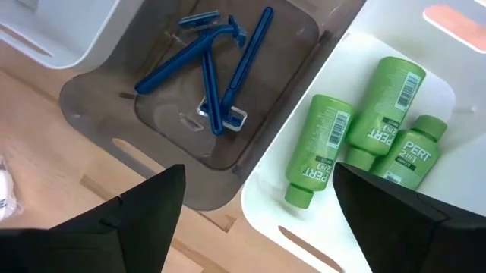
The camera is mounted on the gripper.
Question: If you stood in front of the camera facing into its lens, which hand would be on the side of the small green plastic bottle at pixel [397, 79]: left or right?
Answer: left

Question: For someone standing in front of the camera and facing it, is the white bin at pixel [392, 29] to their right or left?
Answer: left

